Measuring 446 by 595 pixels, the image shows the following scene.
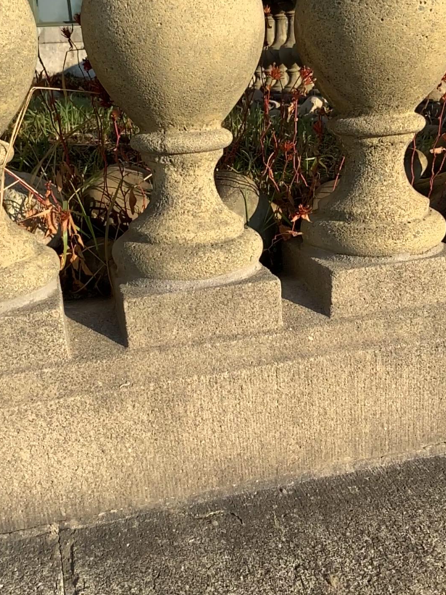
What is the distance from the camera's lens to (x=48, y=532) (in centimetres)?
77

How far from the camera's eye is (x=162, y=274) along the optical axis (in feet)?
2.57

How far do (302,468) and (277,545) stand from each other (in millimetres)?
121

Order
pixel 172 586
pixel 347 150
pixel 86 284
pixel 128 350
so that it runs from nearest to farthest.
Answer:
pixel 172 586
pixel 128 350
pixel 347 150
pixel 86 284

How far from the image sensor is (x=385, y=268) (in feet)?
2.77

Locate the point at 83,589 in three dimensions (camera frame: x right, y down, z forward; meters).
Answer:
(-0.15, 0.30, 0.71)

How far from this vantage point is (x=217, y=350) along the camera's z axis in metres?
0.79

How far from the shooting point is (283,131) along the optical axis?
1.01 metres

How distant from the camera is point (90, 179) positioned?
3.23 feet

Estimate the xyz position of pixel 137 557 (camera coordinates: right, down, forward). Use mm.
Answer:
(-94, 285, 748)

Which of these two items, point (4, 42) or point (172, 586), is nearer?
point (4, 42)

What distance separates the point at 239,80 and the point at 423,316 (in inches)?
14.5

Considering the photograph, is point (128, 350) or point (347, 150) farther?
point (347, 150)

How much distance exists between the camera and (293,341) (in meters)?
0.81

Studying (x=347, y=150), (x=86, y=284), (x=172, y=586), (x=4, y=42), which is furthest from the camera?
(x=86, y=284)

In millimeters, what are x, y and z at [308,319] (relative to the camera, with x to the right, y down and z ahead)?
(105, 27, 829)

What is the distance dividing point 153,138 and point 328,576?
526mm

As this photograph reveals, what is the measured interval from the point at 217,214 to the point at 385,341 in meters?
0.26

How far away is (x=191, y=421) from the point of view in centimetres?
79

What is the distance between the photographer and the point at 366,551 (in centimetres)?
75

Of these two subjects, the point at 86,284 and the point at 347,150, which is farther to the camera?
the point at 86,284

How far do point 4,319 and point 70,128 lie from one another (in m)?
0.35

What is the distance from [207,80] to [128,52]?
0.09 metres
